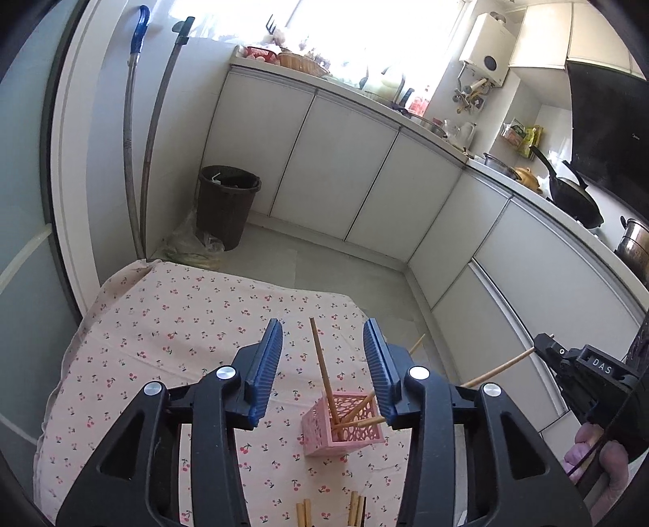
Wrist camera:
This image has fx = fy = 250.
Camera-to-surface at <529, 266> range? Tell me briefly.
It's 62.3 cm away.
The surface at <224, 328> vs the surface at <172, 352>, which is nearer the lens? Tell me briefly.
The surface at <172, 352>.
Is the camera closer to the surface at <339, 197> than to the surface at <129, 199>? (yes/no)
No
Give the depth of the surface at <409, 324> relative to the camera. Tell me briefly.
Approximately 108.7 cm.
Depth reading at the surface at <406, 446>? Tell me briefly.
Roughly 34.3 cm from the viewpoint.
